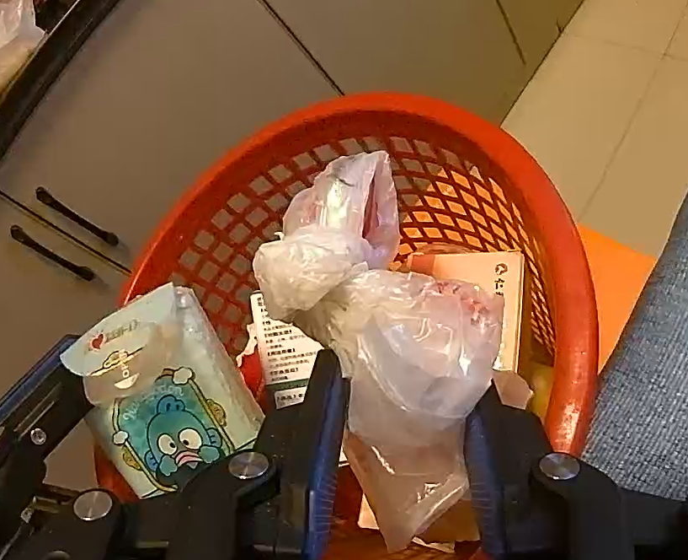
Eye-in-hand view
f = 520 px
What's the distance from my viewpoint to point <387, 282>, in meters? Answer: Around 0.107m
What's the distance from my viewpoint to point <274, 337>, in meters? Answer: Around 0.206m
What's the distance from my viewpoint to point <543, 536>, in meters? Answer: Around 0.065m
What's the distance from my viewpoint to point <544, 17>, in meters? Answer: Around 0.989m
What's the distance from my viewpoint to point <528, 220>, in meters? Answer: Around 0.136m
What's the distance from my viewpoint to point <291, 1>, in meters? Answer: Around 0.620m
